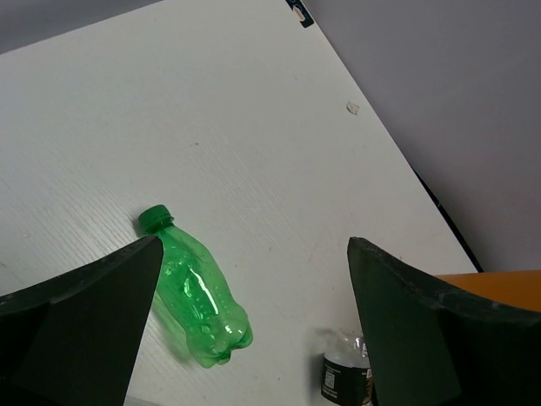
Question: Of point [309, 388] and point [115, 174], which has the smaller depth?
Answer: point [115, 174]

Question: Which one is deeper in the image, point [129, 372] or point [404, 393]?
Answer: point [129, 372]

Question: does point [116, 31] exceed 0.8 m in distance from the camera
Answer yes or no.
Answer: no

